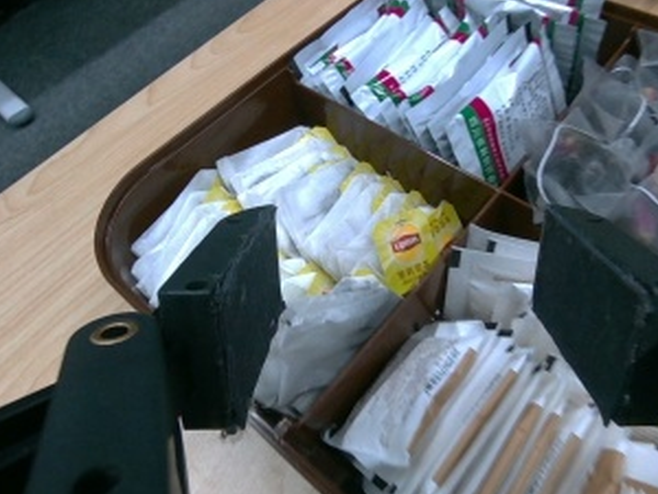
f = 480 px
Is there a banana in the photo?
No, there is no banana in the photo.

Is the white stick sachets at [483, 427] less than 300 mm away from where the picture was taken? Reply YES or NO.
YES

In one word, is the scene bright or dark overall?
Bright

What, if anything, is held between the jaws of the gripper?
The gripper is not holding anything between its jaws.

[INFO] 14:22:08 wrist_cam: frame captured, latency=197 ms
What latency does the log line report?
The log line reports a latency of 197 ms.

